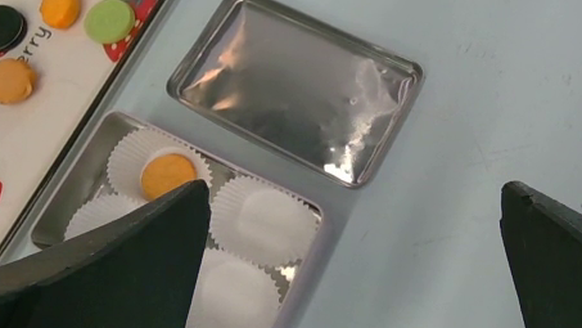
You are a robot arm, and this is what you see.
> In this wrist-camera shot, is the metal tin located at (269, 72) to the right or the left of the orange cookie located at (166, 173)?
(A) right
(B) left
(A)
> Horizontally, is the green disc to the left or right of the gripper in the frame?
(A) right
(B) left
(B)
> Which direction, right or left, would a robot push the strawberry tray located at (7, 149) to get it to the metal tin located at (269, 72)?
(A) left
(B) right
(B)
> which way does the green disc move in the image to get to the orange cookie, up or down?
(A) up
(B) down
(B)
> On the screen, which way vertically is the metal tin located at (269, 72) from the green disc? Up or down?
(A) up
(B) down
(B)
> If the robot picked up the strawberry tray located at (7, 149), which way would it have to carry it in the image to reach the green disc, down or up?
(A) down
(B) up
(B)
